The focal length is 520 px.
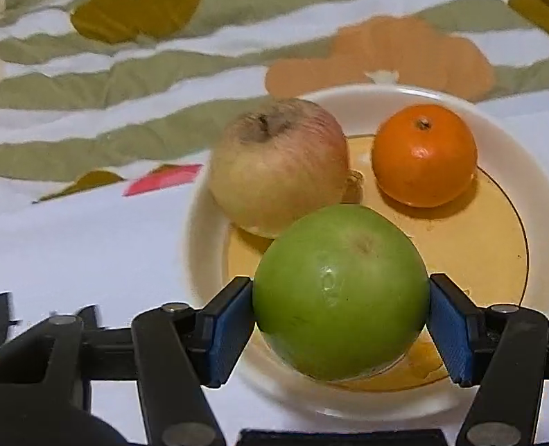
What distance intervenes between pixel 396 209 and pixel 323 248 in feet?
0.530

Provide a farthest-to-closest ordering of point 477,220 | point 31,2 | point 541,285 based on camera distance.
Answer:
point 31,2 > point 477,220 > point 541,285

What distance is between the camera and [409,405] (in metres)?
0.194

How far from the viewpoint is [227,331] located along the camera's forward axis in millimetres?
119

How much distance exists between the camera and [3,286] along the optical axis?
0.301 metres

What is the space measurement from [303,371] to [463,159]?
0.167m

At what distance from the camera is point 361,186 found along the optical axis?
29.8 centimetres

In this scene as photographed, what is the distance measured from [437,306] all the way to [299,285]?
37 mm

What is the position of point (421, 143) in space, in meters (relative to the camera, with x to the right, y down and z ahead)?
(0.075, -0.040, 0.256)

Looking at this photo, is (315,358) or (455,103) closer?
(315,358)

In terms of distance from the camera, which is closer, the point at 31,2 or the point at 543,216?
the point at 543,216

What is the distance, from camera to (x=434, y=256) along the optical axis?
26.3cm

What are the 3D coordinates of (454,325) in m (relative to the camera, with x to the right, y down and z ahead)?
(0.042, 0.025, 0.115)

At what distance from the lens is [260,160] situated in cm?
24.0

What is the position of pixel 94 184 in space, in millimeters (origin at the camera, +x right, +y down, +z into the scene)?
(-224, -44, 614)

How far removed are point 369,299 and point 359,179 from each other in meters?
0.182

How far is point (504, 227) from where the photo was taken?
0.263 metres

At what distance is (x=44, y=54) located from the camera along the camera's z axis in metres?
0.771

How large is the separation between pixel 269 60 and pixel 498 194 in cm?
46.8

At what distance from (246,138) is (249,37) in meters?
0.510

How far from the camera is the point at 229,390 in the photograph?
0.801ft

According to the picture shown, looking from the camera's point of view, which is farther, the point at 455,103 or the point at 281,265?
the point at 455,103

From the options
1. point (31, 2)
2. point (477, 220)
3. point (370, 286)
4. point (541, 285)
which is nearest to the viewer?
point (370, 286)
